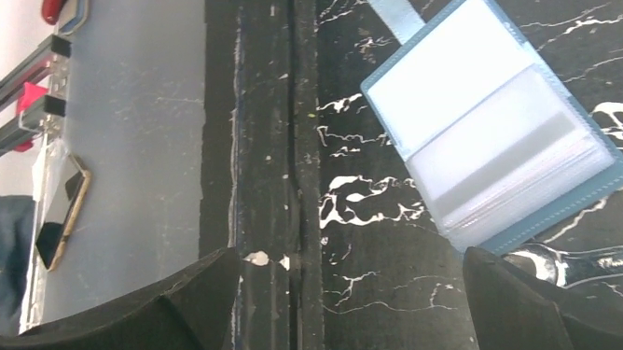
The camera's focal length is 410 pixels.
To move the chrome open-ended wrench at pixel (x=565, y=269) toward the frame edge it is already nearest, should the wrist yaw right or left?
left
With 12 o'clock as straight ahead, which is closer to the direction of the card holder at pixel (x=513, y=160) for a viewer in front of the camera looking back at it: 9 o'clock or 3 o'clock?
9 o'clock
